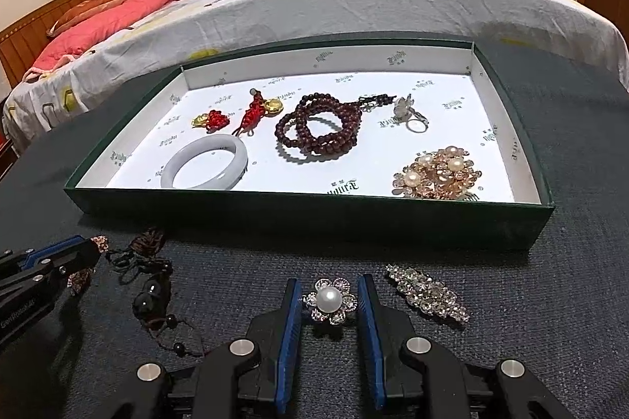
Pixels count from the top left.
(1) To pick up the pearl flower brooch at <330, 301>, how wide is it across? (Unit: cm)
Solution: 1.8 centimetres.
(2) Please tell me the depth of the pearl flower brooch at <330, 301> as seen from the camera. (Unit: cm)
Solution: 12.3 centimetres.
